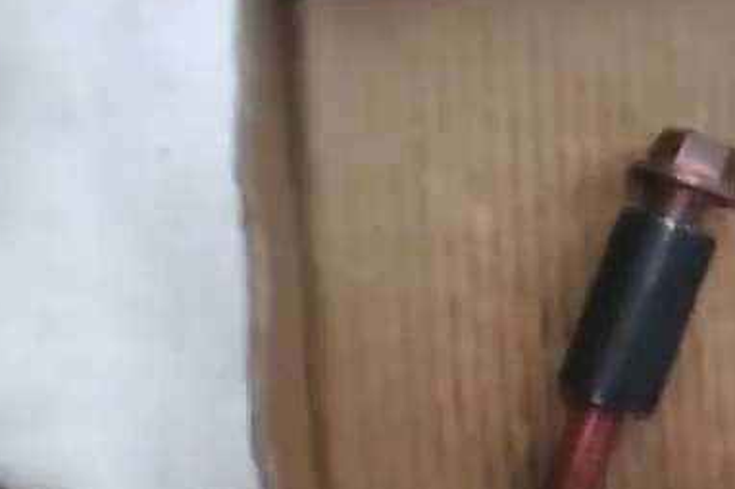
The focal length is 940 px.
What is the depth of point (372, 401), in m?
0.17
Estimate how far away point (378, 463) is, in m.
0.17
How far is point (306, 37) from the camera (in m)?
0.16
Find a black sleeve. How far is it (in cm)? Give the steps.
Position in the image: (641, 316)
Opposite edges: (602, 408), (670, 220)
Size in pixels = √((670 − 602)² + (408 − 220)²) = 200 px
Actual size ≈ 3.3 cm
Depth = focal length × actual size ÷ size in pixels = 940 × 3.3 ÷ 200 = 15.5 cm
